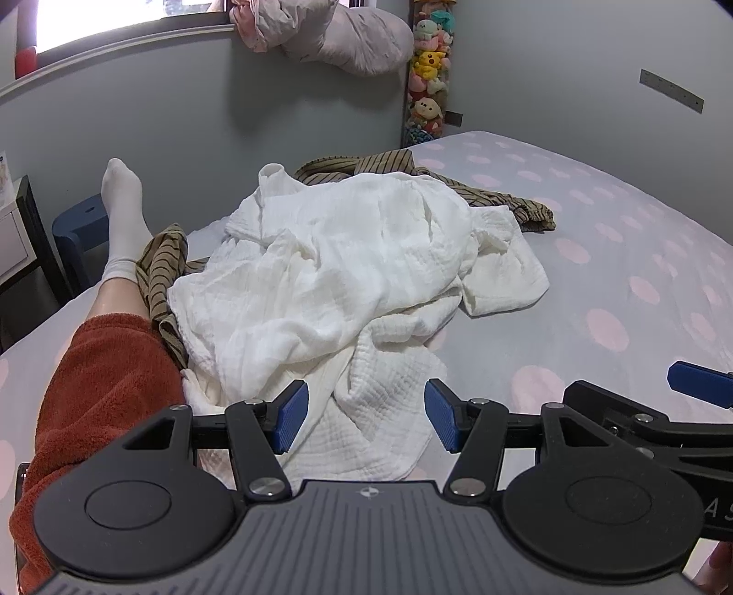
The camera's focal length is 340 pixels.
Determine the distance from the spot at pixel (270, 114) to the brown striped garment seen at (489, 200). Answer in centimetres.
Roughly 127 centimetres.
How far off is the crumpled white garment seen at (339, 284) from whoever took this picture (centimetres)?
Roughly 29 centimetres.
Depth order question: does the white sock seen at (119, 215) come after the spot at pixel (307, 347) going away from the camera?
Yes.
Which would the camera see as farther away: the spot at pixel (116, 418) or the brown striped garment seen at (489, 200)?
The brown striped garment seen at (489, 200).
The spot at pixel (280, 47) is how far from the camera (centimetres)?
Roughly 118 centimetres.
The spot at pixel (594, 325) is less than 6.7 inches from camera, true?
No.
